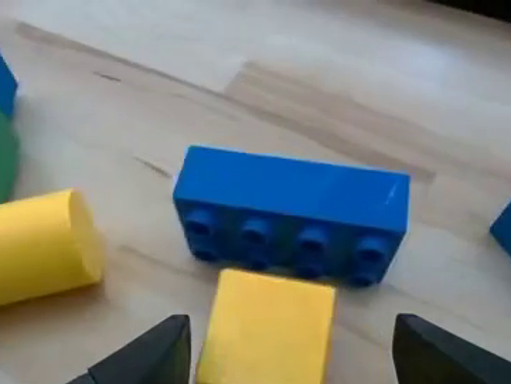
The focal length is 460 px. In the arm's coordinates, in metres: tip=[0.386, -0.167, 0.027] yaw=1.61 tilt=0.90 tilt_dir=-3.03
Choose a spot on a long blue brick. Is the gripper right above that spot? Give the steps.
Long blue brick: at (292, 209)
Going straight down, the gripper lands at: (291, 338)
Offset right in the image ≈ 0.001 m
Offset up in the image ≈ 0.035 m
Image right, in the arm's axes = (cos(yaw), sin(yaw)) = (cos(1.61), sin(1.61)) = (-0.039, 0.999)
Image up, in the arm's axes = (-sin(yaw), cos(yaw)) = (-0.999, -0.039)
Move = offset right × image right + offset up × image up = 0.001 × (-0.039, 0.999) + 0.035 × (-0.999, -0.039) = (-0.035, 0.000) m
Target = tip + move = (0.386, -0.167) + (-0.035, 0.000) = (0.351, -0.167) m
Distance to move = √((-0.035)² + 0.000²) = 0.035 m
Lined up (within 0.02 m)? 0.035 ≥ 0.02, so no
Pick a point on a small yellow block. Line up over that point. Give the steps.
Small yellow block: at (266, 345)
Going straight down, the gripper lands at: (291, 338)
Offset right in the image ≈ -0.006 m
Offset up in the image ≈ -0.002 m
Image right, in the arm's axes = (cos(yaw), sin(yaw)) = (cos(1.61), sin(1.61)) = (-0.039, 0.999)
Image up, in the arm's axes = (-sin(yaw), cos(yaw)) = (-0.999, -0.039)
Move = offset right × image right + offset up × image up = -0.006 × (-0.039, 0.999) + (-0.002) × (-0.999, -0.039) = (0.002, -0.006) m
Target = tip + move = (0.386, -0.167) + (0.002, -0.006) = (0.388, -0.173) m
Distance to move = √(0.002² + (-0.006)²) = 0.006 m
Already lined up (within 0.02 m)? 0.006 < 0.02, so yes
